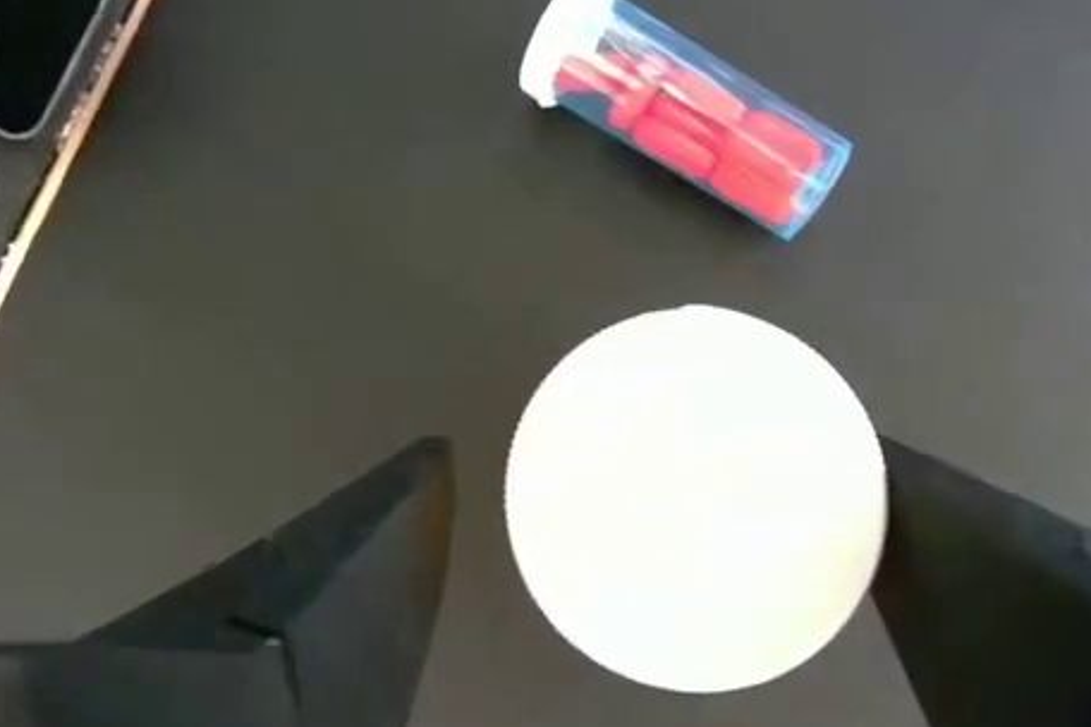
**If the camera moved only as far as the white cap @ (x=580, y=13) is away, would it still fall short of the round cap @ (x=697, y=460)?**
no

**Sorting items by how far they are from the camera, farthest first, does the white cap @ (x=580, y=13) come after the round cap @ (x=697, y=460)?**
no

